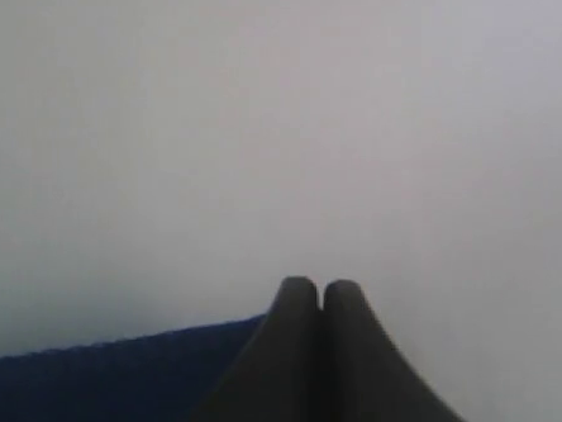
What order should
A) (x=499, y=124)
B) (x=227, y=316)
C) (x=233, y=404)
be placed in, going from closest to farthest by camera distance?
(x=233, y=404), (x=227, y=316), (x=499, y=124)

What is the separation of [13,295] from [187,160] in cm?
5.7

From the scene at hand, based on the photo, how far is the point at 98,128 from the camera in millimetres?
181

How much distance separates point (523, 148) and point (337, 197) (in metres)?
0.066

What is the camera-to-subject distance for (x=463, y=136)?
0.198 metres

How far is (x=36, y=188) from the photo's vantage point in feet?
0.572

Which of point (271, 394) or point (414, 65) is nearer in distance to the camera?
point (271, 394)

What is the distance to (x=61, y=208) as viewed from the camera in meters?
0.173

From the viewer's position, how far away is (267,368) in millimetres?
86

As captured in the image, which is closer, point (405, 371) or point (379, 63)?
point (405, 371)

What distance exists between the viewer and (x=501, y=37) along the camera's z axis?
211 millimetres

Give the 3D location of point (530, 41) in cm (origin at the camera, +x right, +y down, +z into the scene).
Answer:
(8.8, -6.0, 21.3)

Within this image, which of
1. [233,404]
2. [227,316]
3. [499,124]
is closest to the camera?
[233,404]

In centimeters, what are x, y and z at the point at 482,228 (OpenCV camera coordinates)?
(6.2, 0.5, 18.9)

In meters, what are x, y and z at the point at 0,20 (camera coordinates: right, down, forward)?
(-0.082, -0.056, 0.187)

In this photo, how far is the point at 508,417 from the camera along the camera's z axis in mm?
174

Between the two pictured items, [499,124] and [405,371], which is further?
[499,124]

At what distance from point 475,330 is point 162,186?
9.8cm

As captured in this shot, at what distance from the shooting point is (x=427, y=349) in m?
0.176

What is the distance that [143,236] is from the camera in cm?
17.4

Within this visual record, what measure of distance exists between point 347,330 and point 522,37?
0.523ft

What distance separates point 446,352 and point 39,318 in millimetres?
108

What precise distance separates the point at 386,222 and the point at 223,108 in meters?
0.060
